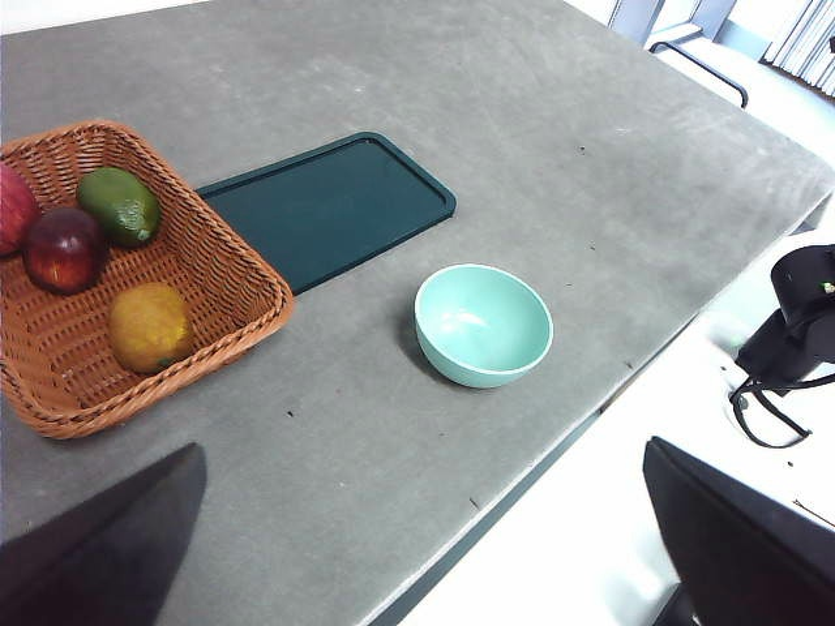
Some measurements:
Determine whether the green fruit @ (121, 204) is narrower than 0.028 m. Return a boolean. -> false
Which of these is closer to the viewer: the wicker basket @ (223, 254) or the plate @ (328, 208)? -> the wicker basket
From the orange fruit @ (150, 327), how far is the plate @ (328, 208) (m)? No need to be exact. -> 0.25 m
